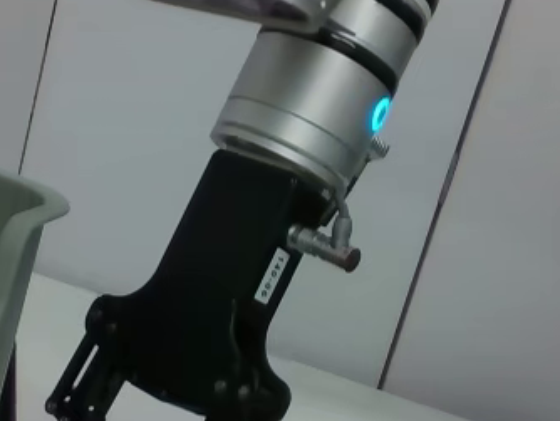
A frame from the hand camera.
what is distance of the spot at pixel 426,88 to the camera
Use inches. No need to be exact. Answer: 36
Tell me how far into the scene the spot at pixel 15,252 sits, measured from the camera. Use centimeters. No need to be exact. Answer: 34
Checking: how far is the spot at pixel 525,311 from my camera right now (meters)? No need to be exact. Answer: 0.92
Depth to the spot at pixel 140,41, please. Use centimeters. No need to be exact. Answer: 94
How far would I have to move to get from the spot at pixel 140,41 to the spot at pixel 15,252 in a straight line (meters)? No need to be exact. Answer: 0.63
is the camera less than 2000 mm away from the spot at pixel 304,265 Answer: Yes
